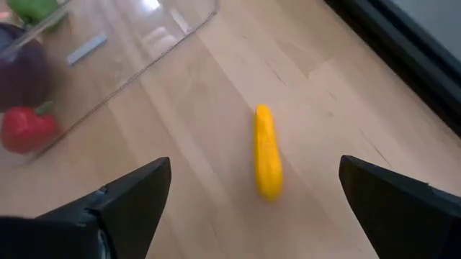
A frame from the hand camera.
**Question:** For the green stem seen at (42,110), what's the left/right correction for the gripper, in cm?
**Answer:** Roughly 16 cm to the left.

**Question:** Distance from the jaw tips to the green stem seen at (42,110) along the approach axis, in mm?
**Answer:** I'd say 83 mm.

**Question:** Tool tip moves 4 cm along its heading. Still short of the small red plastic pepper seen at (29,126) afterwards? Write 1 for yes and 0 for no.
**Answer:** 1

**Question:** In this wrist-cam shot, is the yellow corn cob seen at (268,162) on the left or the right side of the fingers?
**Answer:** The yellow corn cob seen at (268,162)? right.

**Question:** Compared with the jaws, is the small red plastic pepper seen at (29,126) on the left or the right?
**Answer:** I'm going with left.

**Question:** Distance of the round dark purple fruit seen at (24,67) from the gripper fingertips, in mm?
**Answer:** It's 195 mm.

